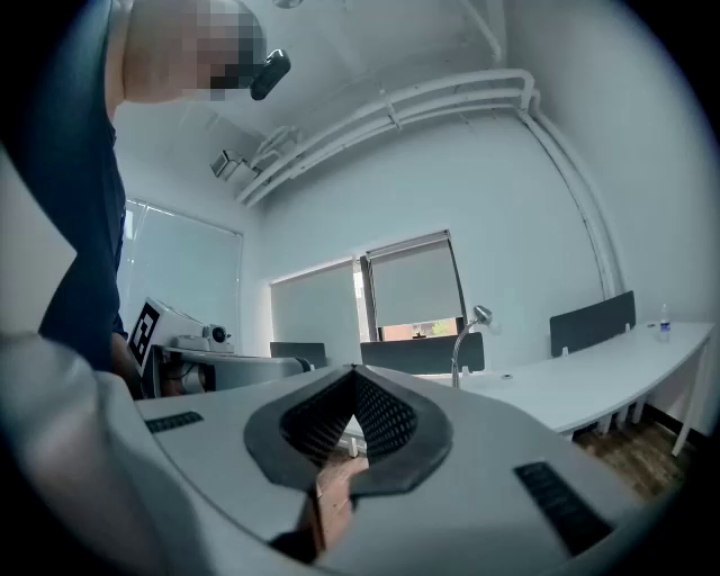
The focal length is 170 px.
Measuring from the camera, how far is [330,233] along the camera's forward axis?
158.2 cm

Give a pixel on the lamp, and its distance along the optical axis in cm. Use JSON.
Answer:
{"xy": [483, 315], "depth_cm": 49.2}

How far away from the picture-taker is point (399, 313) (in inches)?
53.35

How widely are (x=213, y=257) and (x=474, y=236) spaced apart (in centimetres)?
247.9

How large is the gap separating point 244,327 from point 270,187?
169.2 centimetres

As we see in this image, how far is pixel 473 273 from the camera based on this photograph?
0.98 m

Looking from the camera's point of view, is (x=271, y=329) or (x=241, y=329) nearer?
(x=241, y=329)

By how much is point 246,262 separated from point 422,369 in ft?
7.14

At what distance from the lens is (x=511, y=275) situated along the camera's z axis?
33.95 inches

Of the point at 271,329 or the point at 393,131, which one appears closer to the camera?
the point at 393,131

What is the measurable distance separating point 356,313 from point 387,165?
139.9 cm

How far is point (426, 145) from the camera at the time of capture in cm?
122.9

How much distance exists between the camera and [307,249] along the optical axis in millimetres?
1691

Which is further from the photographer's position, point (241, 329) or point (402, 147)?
point (241, 329)

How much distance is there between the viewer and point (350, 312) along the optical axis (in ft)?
4.93

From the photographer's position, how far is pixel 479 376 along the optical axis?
0.78 m

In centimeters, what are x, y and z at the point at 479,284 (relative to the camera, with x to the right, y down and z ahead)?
(77.2, -0.3, 95.5)

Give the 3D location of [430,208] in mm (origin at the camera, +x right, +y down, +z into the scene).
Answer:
(538, -576, 1171)
